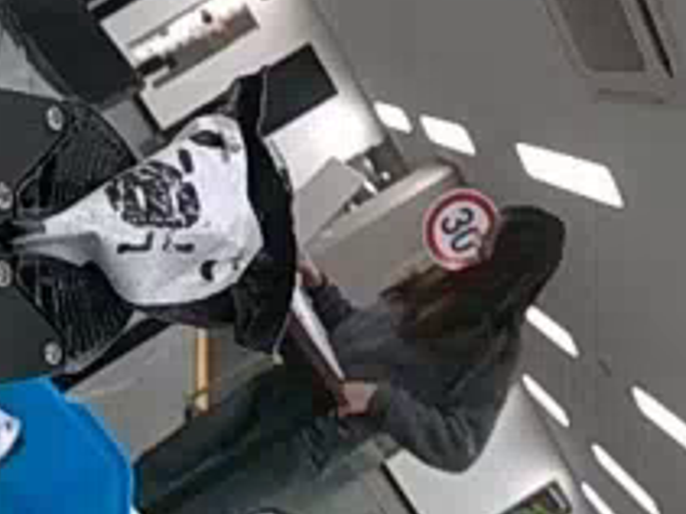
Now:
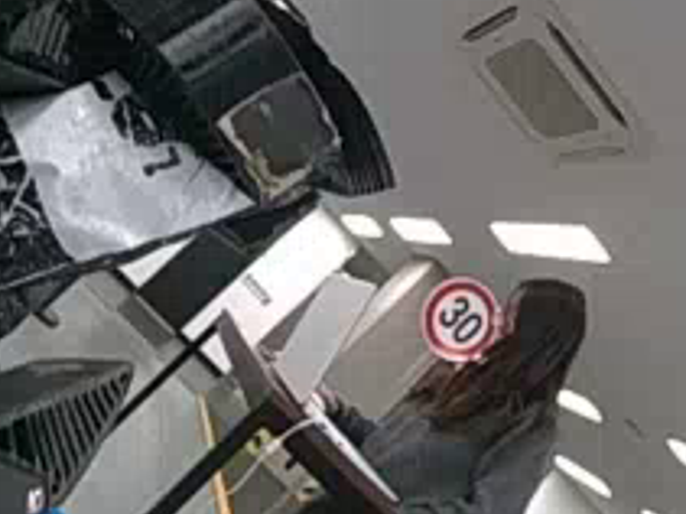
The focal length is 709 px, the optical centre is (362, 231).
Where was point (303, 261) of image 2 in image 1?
[327, 140]
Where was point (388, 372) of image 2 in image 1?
[384, 262]
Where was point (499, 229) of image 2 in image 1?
[523, 150]
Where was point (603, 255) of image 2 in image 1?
[616, 198]
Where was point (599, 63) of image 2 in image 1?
[662, 4]
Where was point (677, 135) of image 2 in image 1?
out of view
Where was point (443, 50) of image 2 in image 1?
out of view
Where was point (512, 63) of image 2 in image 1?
out of view
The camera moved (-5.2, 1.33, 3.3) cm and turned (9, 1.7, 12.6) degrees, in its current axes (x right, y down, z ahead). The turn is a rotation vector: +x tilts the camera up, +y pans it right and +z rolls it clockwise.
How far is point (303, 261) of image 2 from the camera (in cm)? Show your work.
Match in image 1: (327, 140)
Lens distortion: small
Without the rotation = (327, 140) rotated by (-9, -1.7, -12.6) degrees = (300, 263)
Parallax in x = 300 - 303 = -3 px, too small to triangulate
Depth by eye ≈ 884.9 cm
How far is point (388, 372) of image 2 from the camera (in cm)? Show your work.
Match in image 1: (384, 262)
Lens distortion: small
Without the rotation = (384, 262) rotated by (-9, -1.7, -12.6) degrees = (382, 371)
Parallax in x = 382 - 388 = -6 px, too small to triangulate
Depth by eye ≈ 656.9 cm
